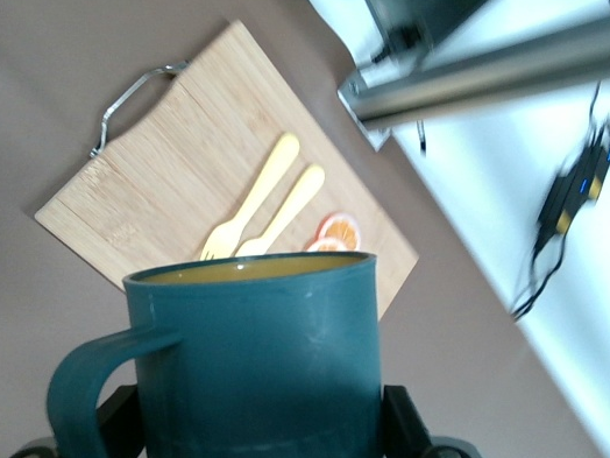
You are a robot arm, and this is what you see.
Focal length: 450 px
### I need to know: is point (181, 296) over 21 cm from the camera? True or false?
False

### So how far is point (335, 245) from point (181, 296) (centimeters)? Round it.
36

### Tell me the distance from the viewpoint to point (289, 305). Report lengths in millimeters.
106

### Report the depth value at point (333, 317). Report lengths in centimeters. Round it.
11

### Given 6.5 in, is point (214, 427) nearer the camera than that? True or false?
True

